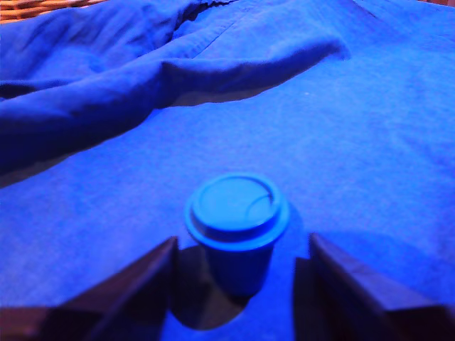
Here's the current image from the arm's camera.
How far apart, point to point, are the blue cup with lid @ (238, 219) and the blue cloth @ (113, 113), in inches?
approx. 4.8 inches

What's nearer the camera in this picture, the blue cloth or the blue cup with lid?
the blue cup with lid

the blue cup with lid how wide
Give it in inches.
approx. 1.3 inches

